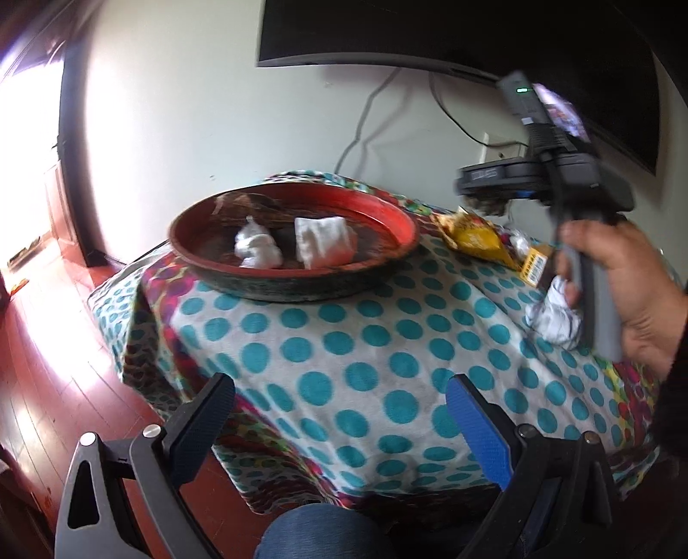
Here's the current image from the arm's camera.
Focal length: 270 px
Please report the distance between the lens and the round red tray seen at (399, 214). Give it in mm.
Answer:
approximately 370 mm
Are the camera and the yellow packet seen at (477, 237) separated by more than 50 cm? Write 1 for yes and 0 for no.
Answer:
0
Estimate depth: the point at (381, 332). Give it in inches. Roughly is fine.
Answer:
approximately 9 in
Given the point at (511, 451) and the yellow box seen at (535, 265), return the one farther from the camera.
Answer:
the yellow box seen at (535, 265)
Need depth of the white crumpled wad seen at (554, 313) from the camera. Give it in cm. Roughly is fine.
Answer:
approximately 21 cm
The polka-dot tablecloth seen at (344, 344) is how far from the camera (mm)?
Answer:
approximately 203 mm
